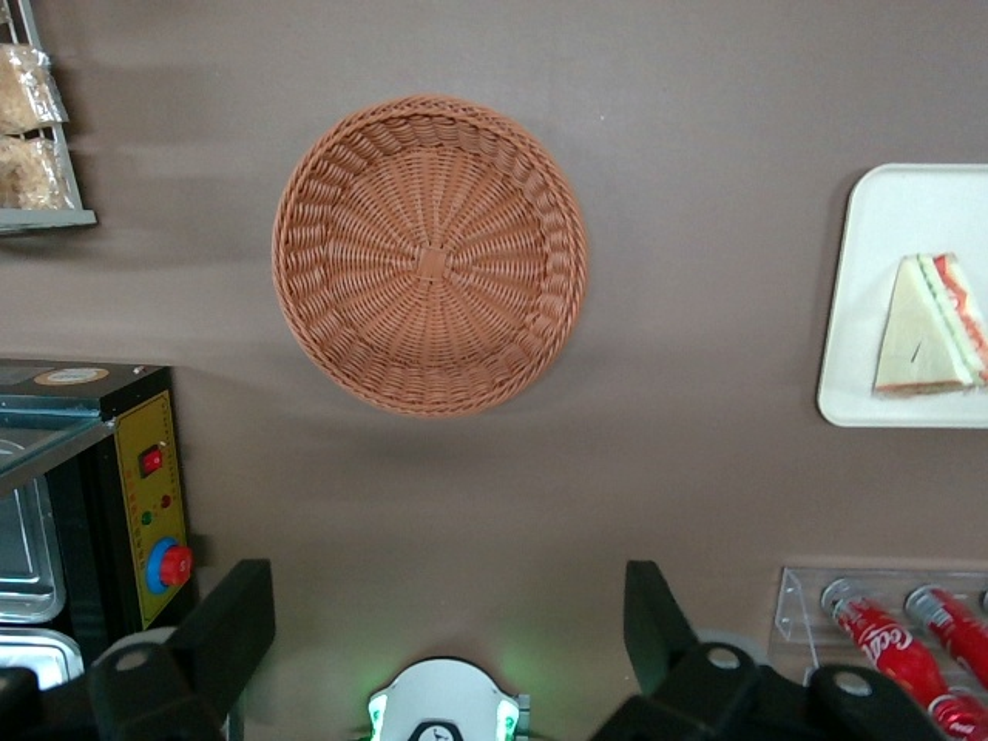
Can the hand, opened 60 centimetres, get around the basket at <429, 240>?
yes
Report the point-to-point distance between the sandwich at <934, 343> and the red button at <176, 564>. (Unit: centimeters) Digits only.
79.1
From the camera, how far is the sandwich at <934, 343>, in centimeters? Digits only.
55.0
